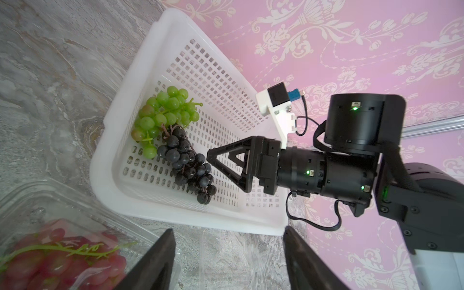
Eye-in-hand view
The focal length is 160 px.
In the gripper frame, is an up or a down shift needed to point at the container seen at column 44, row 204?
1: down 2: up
1
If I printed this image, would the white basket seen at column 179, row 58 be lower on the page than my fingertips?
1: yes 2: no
2
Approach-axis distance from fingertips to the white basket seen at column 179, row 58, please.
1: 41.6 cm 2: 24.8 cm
2
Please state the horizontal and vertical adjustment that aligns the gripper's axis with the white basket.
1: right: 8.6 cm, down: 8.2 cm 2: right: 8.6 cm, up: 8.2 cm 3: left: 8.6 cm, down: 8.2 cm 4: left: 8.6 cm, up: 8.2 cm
4
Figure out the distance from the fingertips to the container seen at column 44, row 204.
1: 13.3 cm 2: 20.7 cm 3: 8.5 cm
2
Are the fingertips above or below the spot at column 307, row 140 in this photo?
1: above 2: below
2
